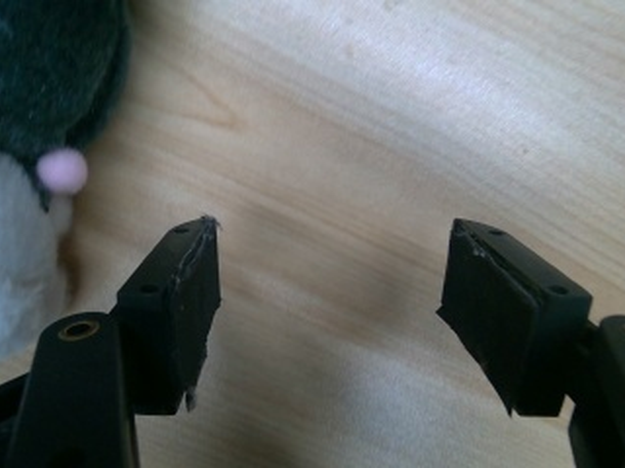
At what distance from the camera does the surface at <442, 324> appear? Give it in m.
I'd say 0.124 m.
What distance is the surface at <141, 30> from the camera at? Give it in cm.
The surface at <141, 30> sits about 10.9 cm away.
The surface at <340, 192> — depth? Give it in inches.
The camera is 4.6 in from the surface at <340, 192>.
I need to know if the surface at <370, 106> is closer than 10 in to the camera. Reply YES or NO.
YES
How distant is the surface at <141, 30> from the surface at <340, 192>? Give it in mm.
approx 68 mm
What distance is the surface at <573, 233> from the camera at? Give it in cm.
Around 12.4 cm.
